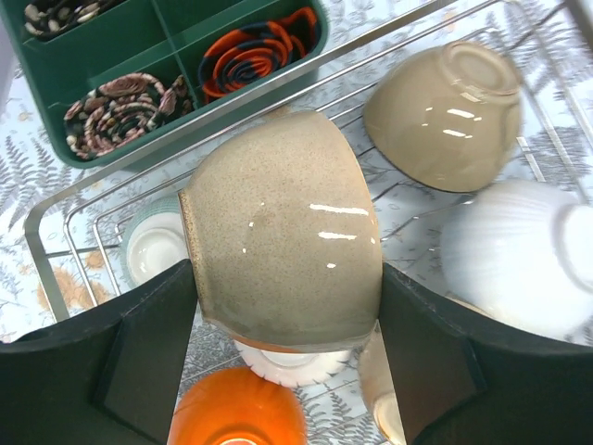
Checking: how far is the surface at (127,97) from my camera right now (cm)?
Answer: 31.2cm
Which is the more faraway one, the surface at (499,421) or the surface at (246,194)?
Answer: The surface at (246,194)
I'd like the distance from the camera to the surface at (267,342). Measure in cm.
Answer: 13.8cm
